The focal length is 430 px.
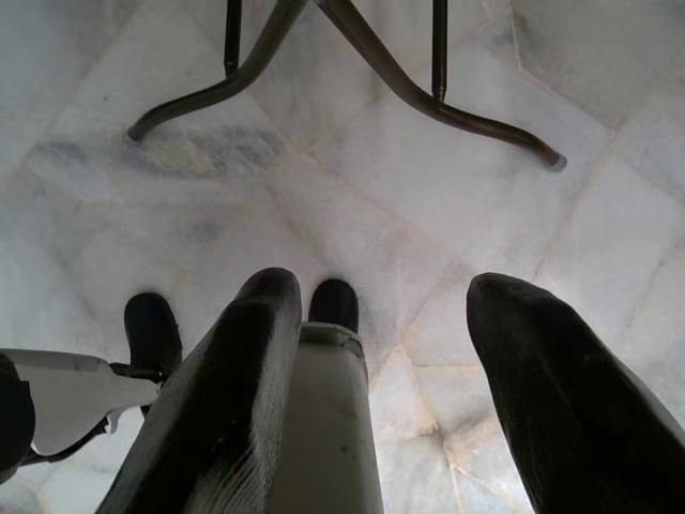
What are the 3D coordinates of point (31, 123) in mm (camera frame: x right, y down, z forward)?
(-496, -210, 689)

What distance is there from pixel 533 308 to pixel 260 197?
614mm

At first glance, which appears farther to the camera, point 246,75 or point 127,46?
point 127,46

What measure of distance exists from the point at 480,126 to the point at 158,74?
1.646 ft

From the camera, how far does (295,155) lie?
26.14 inches

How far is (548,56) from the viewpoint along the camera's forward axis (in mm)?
660

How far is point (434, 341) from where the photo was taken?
63.6 cm

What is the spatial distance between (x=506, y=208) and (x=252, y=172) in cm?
39.1

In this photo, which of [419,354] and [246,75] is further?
[419,354]

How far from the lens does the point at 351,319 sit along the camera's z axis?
61.2 centimetres

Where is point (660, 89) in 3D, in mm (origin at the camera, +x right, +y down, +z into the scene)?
(488, -252, 653)

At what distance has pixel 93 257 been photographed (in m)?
0.67

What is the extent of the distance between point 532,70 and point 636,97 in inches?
6.41

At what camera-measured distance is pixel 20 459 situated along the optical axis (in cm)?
31.8

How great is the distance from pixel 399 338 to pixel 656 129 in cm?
50.4

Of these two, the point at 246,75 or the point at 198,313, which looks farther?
the point at 198,313

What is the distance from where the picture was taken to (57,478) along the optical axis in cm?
65.5

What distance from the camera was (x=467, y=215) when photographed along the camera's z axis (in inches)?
25.57

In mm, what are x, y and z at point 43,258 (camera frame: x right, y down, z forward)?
(-467, 6, 675)

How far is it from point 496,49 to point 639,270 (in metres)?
0.40

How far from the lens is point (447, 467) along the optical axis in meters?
0.62
